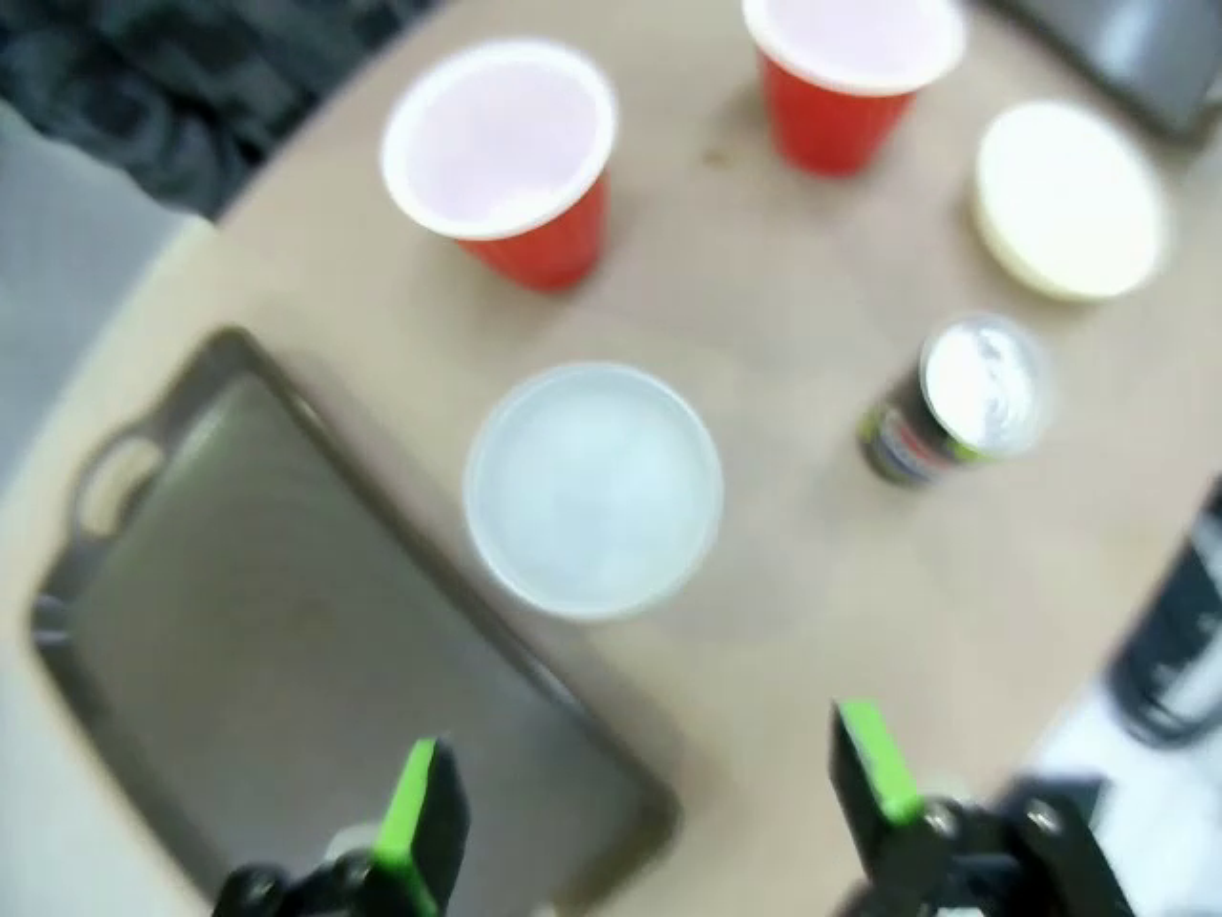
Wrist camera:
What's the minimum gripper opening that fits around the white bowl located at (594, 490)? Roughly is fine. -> 0.11m.
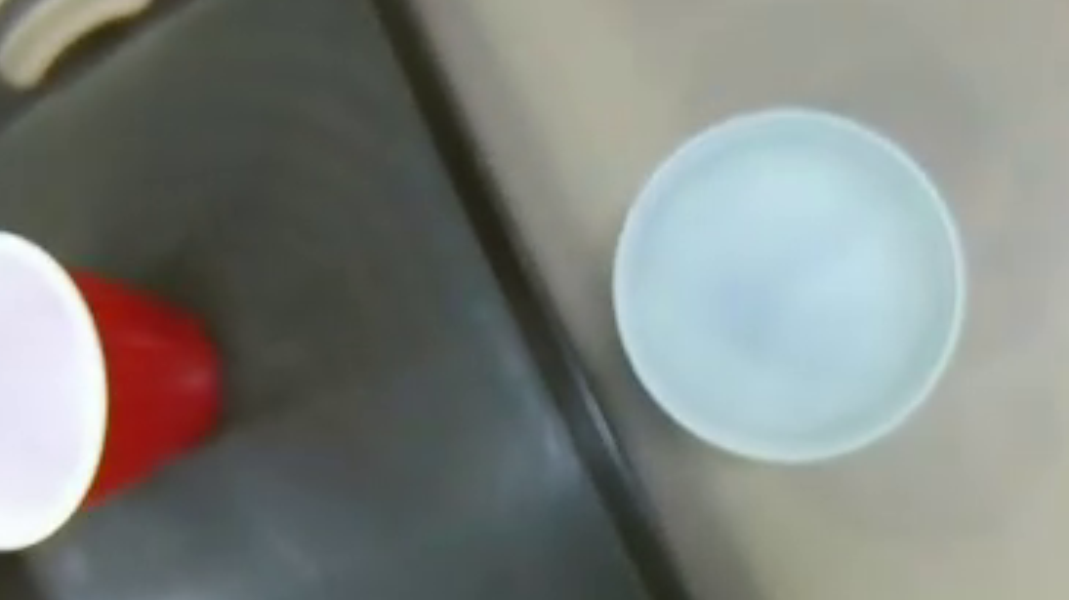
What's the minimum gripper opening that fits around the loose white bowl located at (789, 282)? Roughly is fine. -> 0.11m.
